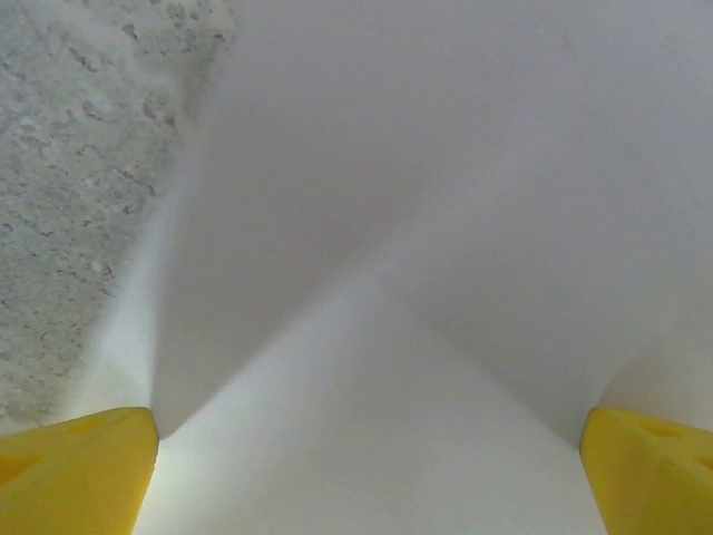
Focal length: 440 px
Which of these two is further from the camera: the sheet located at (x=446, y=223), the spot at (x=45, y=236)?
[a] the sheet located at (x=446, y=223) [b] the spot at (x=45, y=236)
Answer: a
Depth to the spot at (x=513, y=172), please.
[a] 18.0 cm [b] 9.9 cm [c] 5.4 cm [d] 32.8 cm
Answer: b
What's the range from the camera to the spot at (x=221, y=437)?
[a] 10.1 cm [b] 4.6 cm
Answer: a
